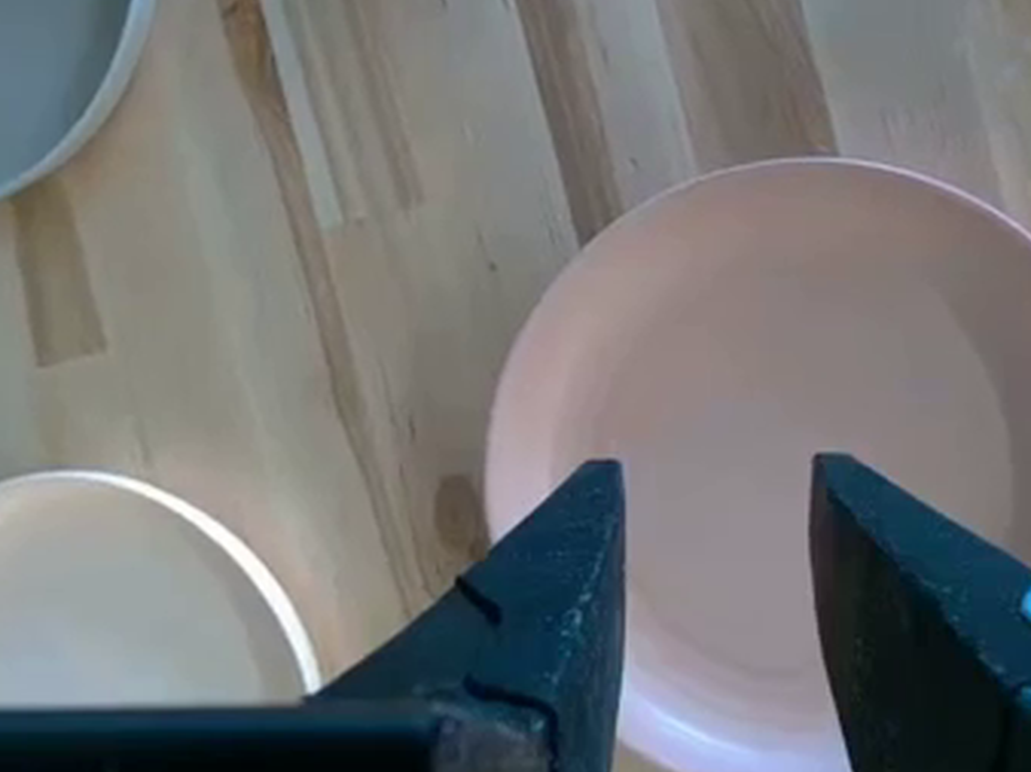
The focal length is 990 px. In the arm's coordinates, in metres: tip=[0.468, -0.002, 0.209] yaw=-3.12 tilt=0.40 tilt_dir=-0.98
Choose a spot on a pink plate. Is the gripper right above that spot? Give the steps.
Pink plate: pixel (812, 312)
Where the gripper would land: (808, 372)
Offset right in the image ≈ 0.001 m
Offset up in the image ≈ 0.019 m
Image right, in the arm's axes = (cos(yaw), sin(yaw)) = (cos(-3.12), sin(-3.12)) = (-1.000, -0.022)
Image up, in the arm's axes = (-sin(yaw), cos(yaw)) = (0.022, -1.000)
Move = offset right × image right + offset up × image up = 0.001 × (-1.000, -0.022) + 0.019 × (0.022, -1.000) = (-0.001, -0.019) m
Target = tip + move = (0.468, -0.002) + (-0.001, -0.019) = (0.467, -0.021) m
Length of the move = √((-0.001)² + (-0.019)²) = 0.019 m
Lined up (within 0.02 m)? 0.019 < 0.02, so yes
